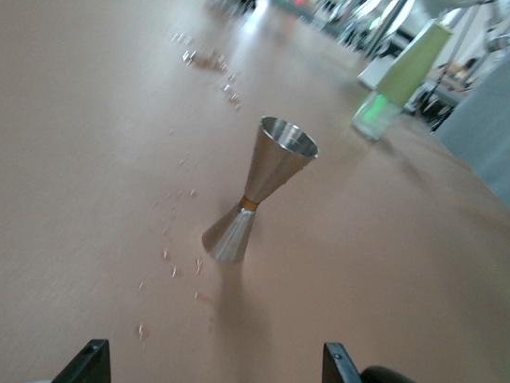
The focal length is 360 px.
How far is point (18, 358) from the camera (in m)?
0.189
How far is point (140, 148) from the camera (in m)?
0.374
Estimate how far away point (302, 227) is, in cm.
40.4
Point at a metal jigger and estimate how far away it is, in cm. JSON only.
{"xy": [284, 149], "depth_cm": 24.0}
